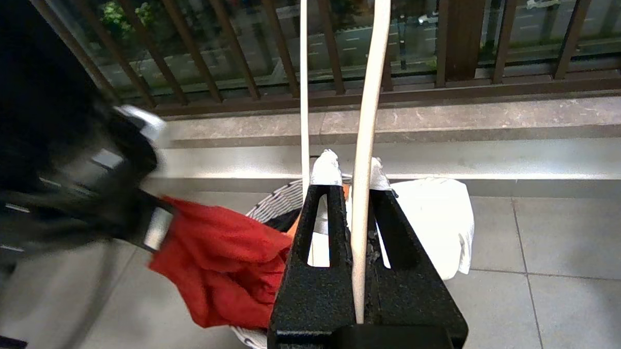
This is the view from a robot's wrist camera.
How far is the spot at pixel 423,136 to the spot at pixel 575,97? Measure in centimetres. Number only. 34.2
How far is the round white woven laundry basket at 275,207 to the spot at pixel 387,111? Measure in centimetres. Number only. 39.3
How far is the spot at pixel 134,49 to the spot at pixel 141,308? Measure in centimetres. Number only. 80.8
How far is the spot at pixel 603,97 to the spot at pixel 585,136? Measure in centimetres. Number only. 10.3
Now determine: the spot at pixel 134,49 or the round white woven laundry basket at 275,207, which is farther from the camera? spot at pixel 134,49
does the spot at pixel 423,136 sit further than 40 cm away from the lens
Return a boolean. true
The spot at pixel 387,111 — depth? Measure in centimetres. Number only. 87.2
